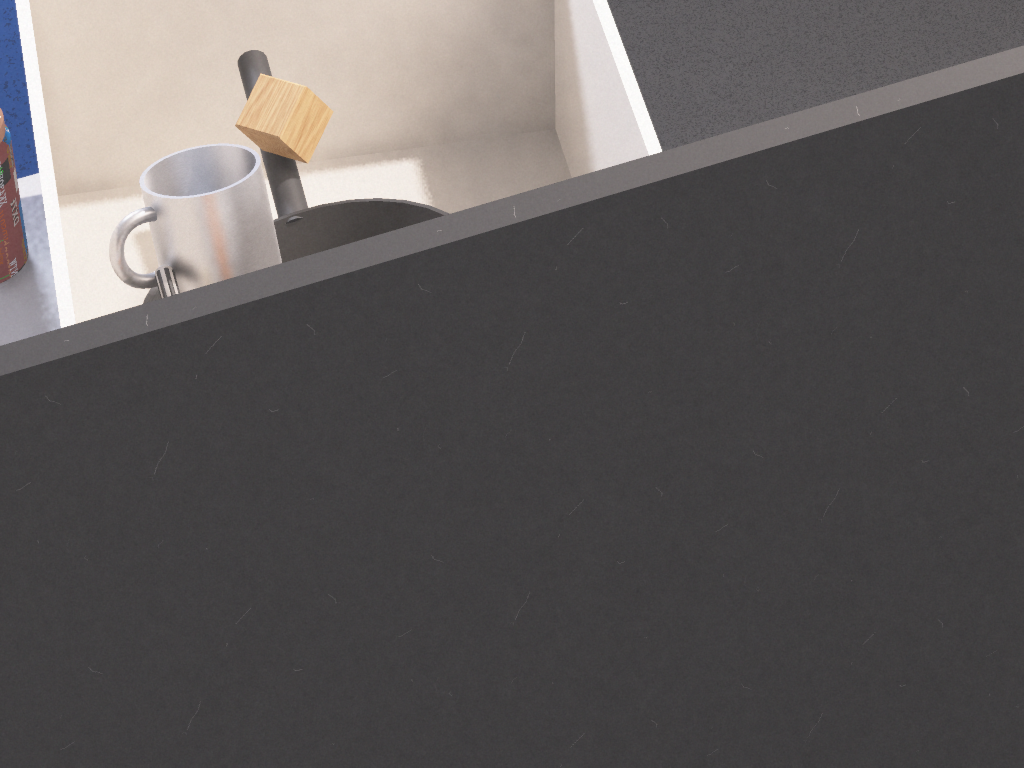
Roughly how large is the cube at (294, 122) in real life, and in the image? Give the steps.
True size ≈ 5.5 cm
Edge pixels: (247, 100), (320, 135)
Size in pixels = √((320 − 247)² + (135 − 100)²) = 81 px
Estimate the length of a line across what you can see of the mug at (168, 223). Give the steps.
True size ≈ 10.6 cm
Edge pixels: (111, 236), (269, 202)
Size in pixels = √((269 − 111)² + (236 − 202)²) = 162 px
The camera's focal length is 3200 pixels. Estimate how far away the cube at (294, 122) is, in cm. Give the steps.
Distance from the camera = focal length × true size / size in pixels = 3200 × 5.5 / 81 = 217.3 cm
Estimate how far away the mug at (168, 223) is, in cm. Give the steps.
Distance from the camera = focal length × true size / size in pixels = 3200 × 10.6 / 162 = 209.4 cm
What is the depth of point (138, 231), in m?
2.372
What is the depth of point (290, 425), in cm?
158.7
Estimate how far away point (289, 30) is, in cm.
234.3
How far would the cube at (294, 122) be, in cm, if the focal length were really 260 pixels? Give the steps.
Distance from the camera = focal length × true size / size in pixels = 260 × 5.5 / 81 = 17.7 cm
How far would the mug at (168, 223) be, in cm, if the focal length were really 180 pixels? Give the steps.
Distance from the camera = focal length × true size / size in pixels = 180 × 10.6 / 162 = 11.8 cm
